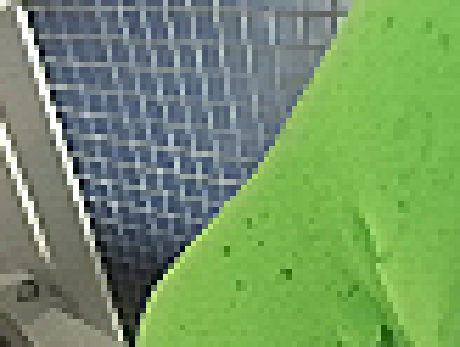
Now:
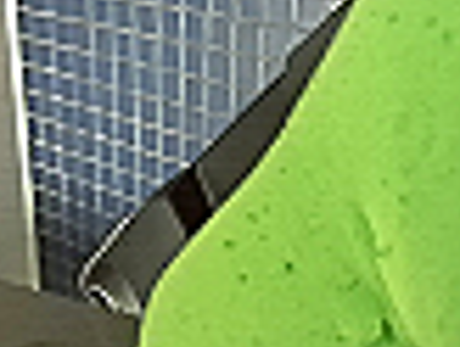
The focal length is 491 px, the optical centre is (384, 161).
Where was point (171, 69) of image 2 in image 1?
[193, 98]
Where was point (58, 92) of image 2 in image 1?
[97, 131]
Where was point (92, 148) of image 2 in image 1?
[137, 177]
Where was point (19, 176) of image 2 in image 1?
[74, 210]
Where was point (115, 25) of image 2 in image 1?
[134, 63]
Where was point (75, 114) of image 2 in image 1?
[114, 149]
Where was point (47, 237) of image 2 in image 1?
[111, 260]
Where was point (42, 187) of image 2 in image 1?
[97, 217]
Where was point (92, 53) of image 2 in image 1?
[119, 91]
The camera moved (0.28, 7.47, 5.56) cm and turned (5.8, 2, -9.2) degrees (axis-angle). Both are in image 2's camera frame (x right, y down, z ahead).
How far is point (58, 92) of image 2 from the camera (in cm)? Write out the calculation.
Same point in image 1: (97, 131)
Lens distortion: small
Corrected for the turn = (97, 131) rotated by (-5.8, -2, 9.2) degrees = (80, 133)
Shift in y = 133 − 92 = 41 px
Pixels from centre = 133 − 161 = -28 px
Depth = (focal length × move down − pixels from centre × move ahead) / shift = (491 × 7.47 − (-28) × 5.56) / 41 = (3667.77 − (-155.68)) / 41 = 3823.45 / 41 = 93.3 cm
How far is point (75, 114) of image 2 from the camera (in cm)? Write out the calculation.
Same point in image 1: (114, 149)
Lens distortion: small
Corrected for the turn = (114, 149) rotated by (-5.8, -2, 9.2) degrees = (93, 154)
Shift in y = 154 − 114 = 40 px
Pixels from centre = 154 − 161 = -7 px
Depth = (focal length × move down − pixels from centre × move ahead) / shift = (491 × 7.47 − (-7) × 5.56) / 40 = (3667.77 − (-38.92)) / 40 = 3706.69 / 40 = 92.7 cm
